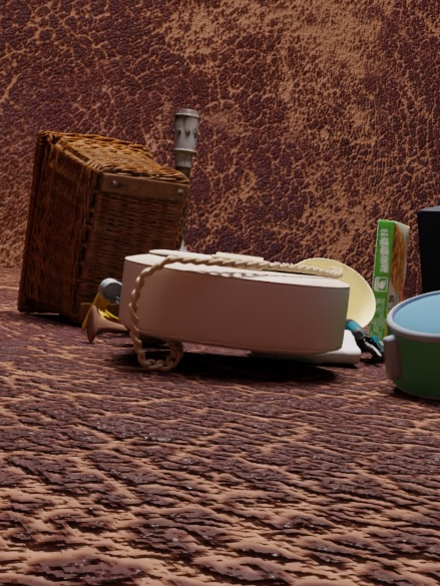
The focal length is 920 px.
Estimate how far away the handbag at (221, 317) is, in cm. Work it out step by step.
Opposite edges: (120, 310), (346, 310)
Physical span ≈ 21.3 cm
Span in the image = 346 − 120 = 226 px
Distance = focal length × physical span / span in the image = 920 × 21.3 / 226 = 86.7 cm
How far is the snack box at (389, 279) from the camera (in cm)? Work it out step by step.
Opposite edges: (392, 221), (381, 339)
Physical span ≈ 16.2 cm
Span in the image = √((392 − 381)² + (339 − 221)²) = 119 px
Distance = focal length × physical span / span in the image = 920 × 16.2 / 119 = 125.2 cm
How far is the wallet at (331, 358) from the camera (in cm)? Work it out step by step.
Opposite edges: (250, 352), (360, 357)
Physical span ≈ 11.7 cm
Span in the image = √((360 − 250)² + (357 − 352)²) = 110 px
Distance = focal length × physical span / span in the image = 920 × 11.7 / 110 = 97.9 cm
